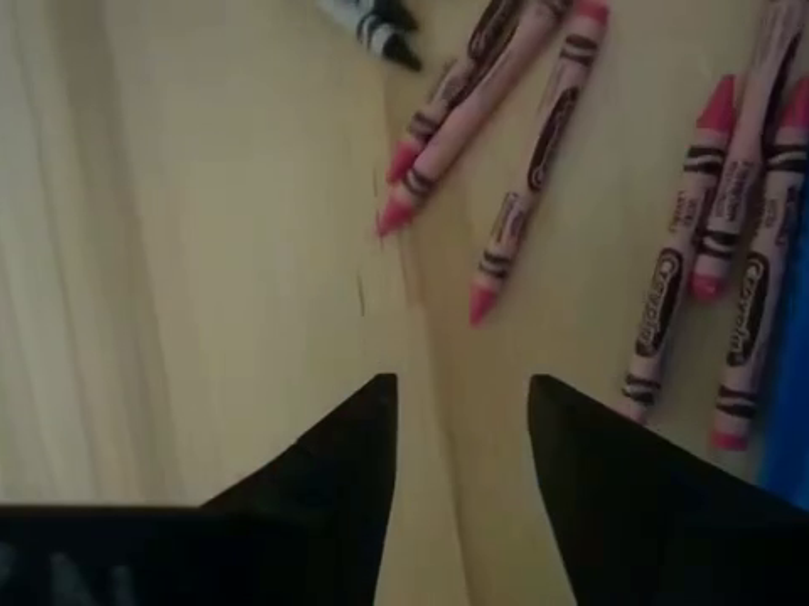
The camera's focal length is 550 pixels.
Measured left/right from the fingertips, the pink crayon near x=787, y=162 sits 77 millimetres right.
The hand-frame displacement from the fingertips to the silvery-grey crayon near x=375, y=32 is 24 millimetres left, 78 millimetres up and 87 millimetres forward.
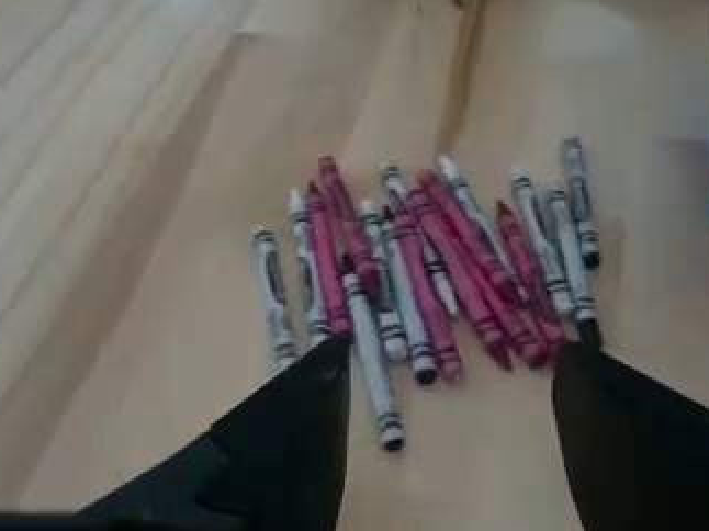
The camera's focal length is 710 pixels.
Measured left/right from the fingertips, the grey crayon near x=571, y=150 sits 75 millimetres right.
